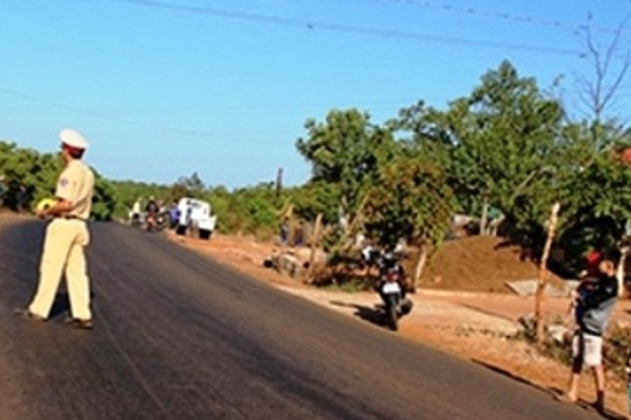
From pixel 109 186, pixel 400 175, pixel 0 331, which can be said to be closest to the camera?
pixel 0 331

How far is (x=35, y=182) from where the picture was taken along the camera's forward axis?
5518 cm

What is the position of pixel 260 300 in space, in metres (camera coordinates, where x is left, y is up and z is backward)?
(0.97, -1.57, -16.14)

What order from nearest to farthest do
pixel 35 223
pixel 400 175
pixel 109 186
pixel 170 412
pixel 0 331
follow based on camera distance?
pixel 170 412
pixel 0 331
pixel 400 175
pixel 35 223
pixel 109 186

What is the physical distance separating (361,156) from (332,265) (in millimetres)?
15378

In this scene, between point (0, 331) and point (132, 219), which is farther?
point (132, 219)

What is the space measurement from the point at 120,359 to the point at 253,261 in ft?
82.0

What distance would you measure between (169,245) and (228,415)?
25708mm

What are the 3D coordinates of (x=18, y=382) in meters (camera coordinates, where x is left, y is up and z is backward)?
(2.09, -1.22, -6.40)

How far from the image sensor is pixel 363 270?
2658 cm

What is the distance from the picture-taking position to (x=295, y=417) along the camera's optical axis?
6512mm

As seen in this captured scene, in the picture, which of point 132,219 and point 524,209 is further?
point 132,219

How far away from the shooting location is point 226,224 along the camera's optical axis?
2255 inches

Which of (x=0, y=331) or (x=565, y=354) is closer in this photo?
(x=0, y=331)

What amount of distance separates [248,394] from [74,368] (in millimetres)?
1362

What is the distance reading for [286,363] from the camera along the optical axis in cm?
892

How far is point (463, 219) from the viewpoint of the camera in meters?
45.3

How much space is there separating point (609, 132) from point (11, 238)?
23.2m

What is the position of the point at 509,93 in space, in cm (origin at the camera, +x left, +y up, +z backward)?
(-949, 574, -4642)

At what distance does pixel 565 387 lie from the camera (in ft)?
39.2

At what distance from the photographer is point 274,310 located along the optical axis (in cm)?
1447

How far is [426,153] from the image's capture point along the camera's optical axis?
42.8 meters

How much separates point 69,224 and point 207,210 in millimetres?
39167
